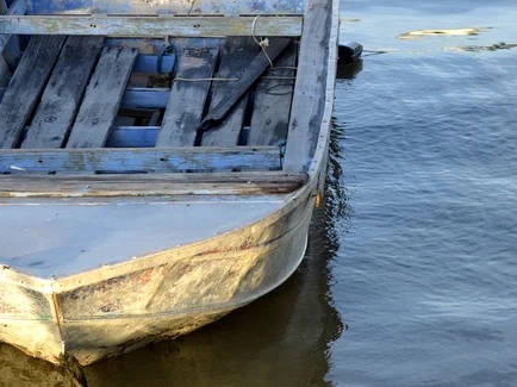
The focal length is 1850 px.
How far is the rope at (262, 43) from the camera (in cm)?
1242.2
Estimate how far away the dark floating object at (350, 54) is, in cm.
1703.1
